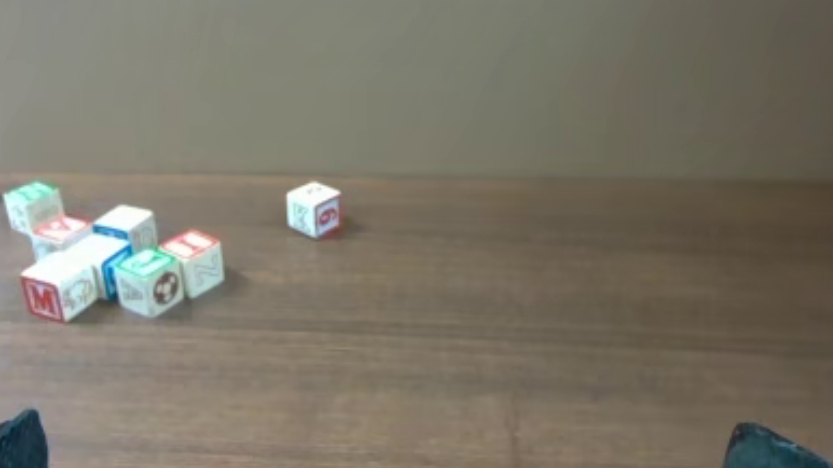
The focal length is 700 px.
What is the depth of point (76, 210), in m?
0.567
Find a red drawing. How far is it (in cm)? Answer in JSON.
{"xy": [42, 296], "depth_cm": 42.8}
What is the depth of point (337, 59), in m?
0.599
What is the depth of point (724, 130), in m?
0.622
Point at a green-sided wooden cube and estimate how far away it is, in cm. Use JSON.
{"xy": [147, 270], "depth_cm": 42.9}
